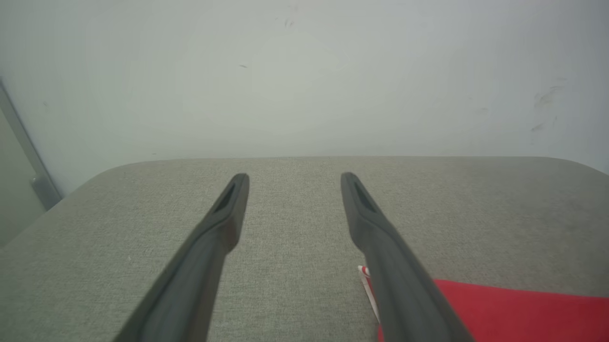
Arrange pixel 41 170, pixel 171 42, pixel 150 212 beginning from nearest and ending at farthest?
pixel 150 212, pixel 171 42, pixel 41 170

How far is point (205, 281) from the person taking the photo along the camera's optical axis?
6.4 cm

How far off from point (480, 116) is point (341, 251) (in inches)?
25.21

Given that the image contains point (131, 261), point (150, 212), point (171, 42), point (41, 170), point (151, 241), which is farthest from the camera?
point (41, 170)

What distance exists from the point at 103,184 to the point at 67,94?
1.171 ft

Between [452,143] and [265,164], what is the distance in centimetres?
56.5

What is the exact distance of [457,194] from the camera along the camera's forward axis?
0.365m

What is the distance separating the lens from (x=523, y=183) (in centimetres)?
40.0

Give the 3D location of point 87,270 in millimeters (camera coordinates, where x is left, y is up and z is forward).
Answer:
(231, -117, 242)

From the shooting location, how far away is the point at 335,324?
201 mm

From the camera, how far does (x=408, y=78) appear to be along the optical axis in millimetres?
587

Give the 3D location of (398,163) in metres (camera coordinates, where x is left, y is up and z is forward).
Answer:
(-0.192, -0.003, 0.468)

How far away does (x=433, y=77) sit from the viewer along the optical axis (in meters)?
0.590

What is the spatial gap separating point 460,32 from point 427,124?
0.232m

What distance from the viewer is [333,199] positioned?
13.74 inches

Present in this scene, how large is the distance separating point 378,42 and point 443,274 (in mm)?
503

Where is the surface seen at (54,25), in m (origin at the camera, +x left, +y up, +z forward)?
(0.557, 0.308, 0.492)

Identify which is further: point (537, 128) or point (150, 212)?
point (537, 128)

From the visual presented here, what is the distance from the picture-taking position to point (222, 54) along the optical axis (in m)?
0.542

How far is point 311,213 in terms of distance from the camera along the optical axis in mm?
321

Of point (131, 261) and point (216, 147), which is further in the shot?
point (216, 147)

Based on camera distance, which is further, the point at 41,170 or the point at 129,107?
the point at 41,170

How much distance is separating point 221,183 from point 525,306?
0.402 m
